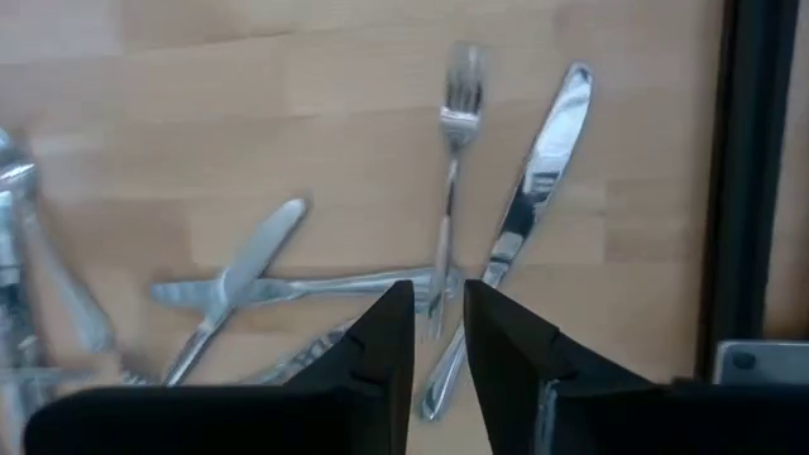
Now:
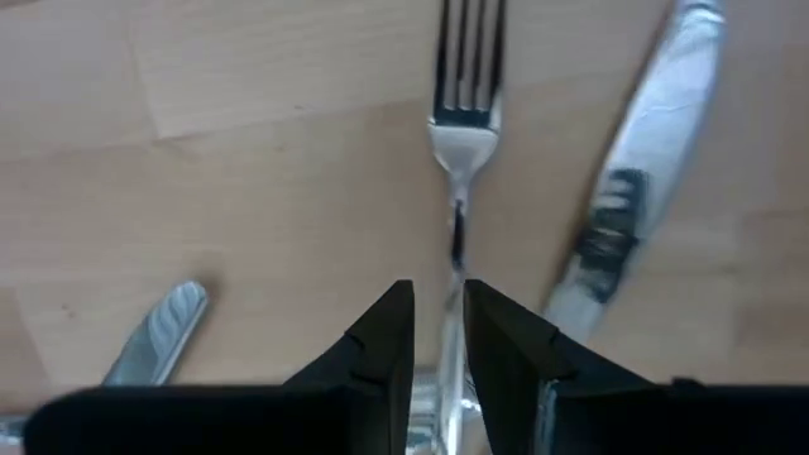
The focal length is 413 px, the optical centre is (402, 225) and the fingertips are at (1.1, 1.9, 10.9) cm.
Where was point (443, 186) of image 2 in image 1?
[445, 154]
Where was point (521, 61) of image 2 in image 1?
[493, 89]
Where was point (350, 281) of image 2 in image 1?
[388, 207]
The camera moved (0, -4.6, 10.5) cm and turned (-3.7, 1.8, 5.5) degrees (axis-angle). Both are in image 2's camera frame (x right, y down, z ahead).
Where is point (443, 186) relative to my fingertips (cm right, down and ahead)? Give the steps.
Match in image 1: (445, 154)
Lens distortion: small
With the camera's turn undone = (445, 154) rotated by (3.7, -1.8, -5.5) degrees = (424, 123)
Parallax in y = 123 - 186 = -63 px
Pixels from centre = 123 - 225 = -102 px
Depth = (focal length * move down - pixels from centre * move ahead) / parallax = (413 * (-4.6) - (-102) * 10.5) / (-63) = (-1899.8 - (-1071)) / (-63) = -828.8 / (-63) = 13.2 cm
Right of the camera = (x - centre x) * depth / focal length = (443 - 402) * 13.2 / 413 = 1.3 cm
Down from the camera = (y - centre y) * depth / focal length = (186 - 225) * 13.2 / 413 = -1.2 cm
From the fingertips = (right, down, depth) - fingertips = (1.3, -1.2, 13.2) - (1.1, 1.9, 10.9) = (0.2, -3.1, 2.3) cm
Between the fingers? no
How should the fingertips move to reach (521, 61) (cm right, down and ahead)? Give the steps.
Match in image 1: (493, 89)
Lens distortion: small
With the camera's turn undone = (493, 89) rotated by (3.7, -1.8, -5.5) degrees = (467, 52)
Parallax in x = 467 - 521 = -54 px
Pixels from centre = 467 - 402 = 65 px
Depth = (focal length * move right - pixels from centre * move ahead) / parallax = (413 * 0 - 65 * 10.5) / (-54) = (0 - 682.5) / (-54) = -682.5 / (-54) = 12.6 cm
Right of the camera = (x - centre x) * depth / focal length = (521 - 402) * 12.6 / 413 = 3.6 cm
Down from the camera = (y - centre y) * depth / focal length = (61 - 225) * 12.6 / 413 = -5.0 cm
From the fingertips = (right, down, depth) - fingertips = (3.6, -5.0, 12.6) - (1.1, 1.9, 10.9) = (2.5, -6.9, 1.7) cm
Between the fingers? no
